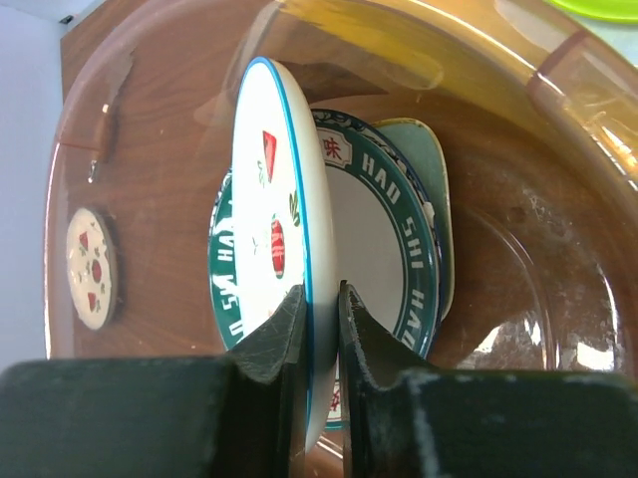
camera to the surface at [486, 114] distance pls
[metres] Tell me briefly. About 0.216 m from the camera.
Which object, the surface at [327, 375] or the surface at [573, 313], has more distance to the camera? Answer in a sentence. That's the surface at [573, 313].
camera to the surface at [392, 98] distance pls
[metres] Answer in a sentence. The camera is 0.225 m from the surface at [392, 98].
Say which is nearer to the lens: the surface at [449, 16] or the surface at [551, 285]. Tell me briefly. The surface at [449, 16], by the look of it.
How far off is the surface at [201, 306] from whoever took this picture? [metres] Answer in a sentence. The camera is 0.457 m from the surface at [201, 306].
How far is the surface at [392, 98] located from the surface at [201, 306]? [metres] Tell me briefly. Looks like 0.334 m.
